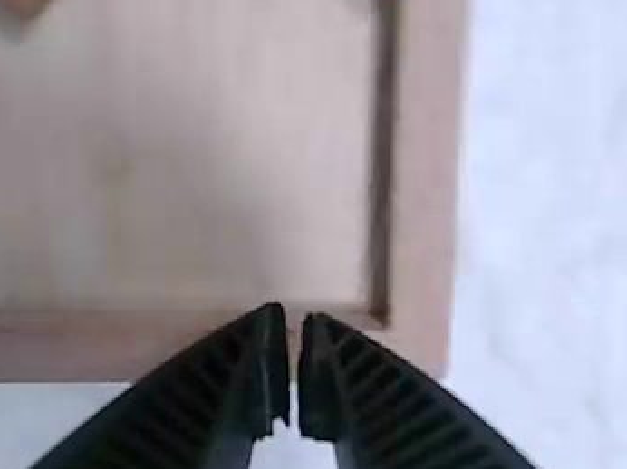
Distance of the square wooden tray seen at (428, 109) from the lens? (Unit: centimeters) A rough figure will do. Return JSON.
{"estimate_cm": 13}
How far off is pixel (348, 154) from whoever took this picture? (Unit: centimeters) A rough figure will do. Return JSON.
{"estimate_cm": 14}
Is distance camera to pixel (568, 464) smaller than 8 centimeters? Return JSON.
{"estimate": false}
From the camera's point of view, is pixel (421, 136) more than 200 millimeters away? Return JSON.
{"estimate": false}
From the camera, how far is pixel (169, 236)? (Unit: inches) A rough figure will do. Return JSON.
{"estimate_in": 6}
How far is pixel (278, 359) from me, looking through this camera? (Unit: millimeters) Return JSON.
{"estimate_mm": 126}
